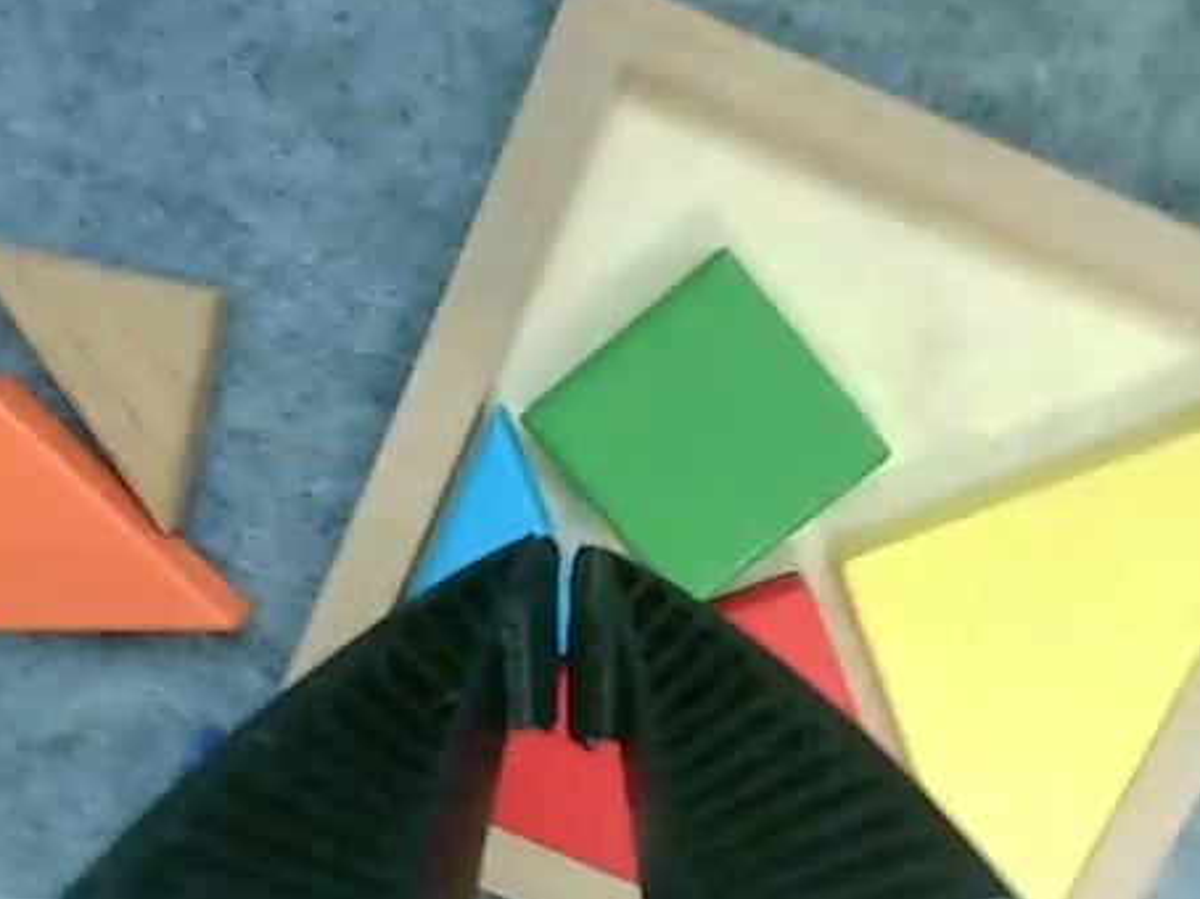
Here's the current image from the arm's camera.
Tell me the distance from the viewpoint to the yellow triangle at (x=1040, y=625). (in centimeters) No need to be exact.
16 cm
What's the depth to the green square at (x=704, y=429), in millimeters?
157 mm
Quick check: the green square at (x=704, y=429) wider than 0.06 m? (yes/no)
no
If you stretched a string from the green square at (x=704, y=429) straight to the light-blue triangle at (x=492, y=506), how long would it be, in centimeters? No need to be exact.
3 cm
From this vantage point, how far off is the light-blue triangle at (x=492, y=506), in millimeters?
159 mm
